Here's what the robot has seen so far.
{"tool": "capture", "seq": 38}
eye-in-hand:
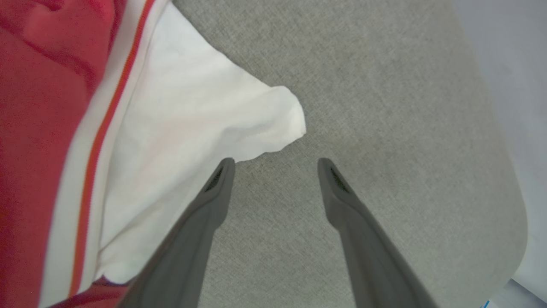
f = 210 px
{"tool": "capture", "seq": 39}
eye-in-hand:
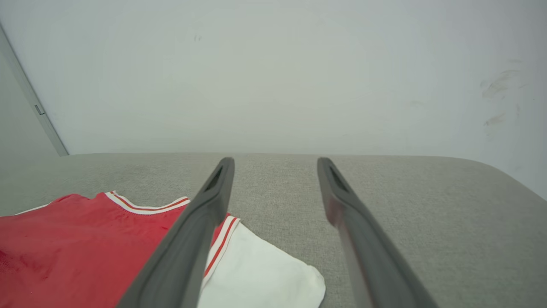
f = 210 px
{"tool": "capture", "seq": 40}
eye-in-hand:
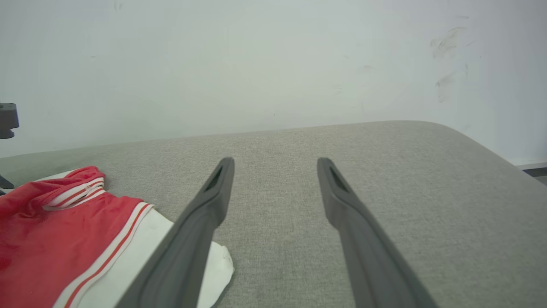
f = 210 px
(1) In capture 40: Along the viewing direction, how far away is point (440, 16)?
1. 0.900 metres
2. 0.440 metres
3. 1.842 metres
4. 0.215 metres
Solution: 2
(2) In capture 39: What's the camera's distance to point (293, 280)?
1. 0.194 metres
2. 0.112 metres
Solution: 1
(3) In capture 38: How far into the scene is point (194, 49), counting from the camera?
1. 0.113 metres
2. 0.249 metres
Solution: 1
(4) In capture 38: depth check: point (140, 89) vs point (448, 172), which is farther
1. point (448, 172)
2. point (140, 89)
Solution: 1
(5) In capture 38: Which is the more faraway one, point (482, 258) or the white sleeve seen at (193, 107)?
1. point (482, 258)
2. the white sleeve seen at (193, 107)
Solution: 1
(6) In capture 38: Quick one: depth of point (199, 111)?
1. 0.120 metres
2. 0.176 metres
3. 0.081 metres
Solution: 1
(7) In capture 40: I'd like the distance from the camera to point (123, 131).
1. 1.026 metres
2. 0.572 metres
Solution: 2
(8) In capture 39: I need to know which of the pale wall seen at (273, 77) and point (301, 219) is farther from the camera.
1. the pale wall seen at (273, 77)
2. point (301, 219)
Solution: 1
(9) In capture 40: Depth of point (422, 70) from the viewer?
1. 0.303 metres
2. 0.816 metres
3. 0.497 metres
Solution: 3
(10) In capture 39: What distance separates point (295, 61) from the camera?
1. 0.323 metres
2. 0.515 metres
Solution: 2
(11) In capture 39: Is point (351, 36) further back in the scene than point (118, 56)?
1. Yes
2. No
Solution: 2
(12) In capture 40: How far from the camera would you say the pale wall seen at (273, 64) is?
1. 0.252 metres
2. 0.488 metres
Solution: 2
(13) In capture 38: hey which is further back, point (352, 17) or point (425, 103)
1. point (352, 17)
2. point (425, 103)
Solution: 2
